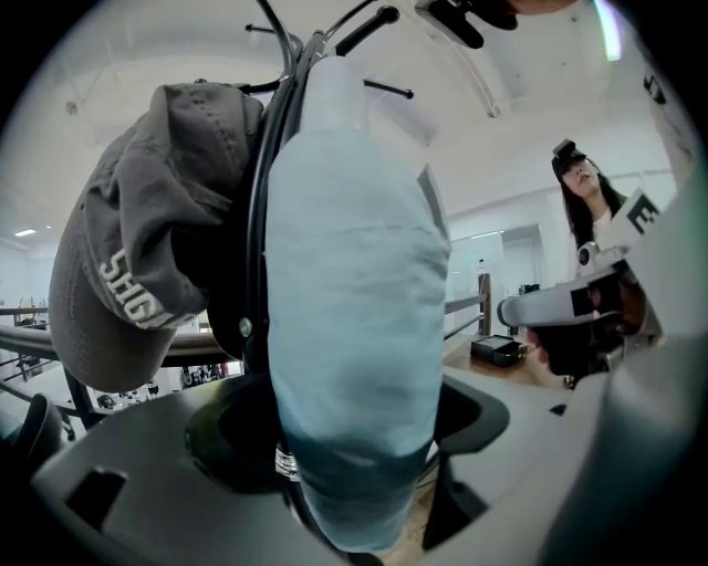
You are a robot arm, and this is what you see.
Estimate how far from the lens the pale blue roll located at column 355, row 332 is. Roughly 59mm.
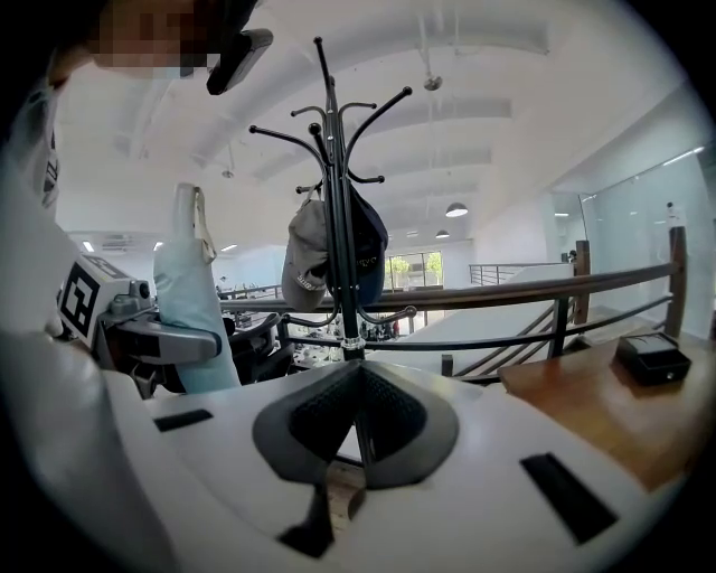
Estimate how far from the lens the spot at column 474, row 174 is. Roughly 3141mm.
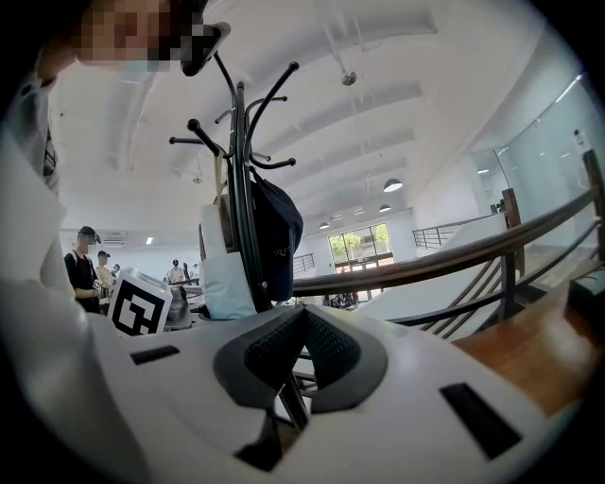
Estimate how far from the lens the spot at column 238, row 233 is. Roughly 272mm.
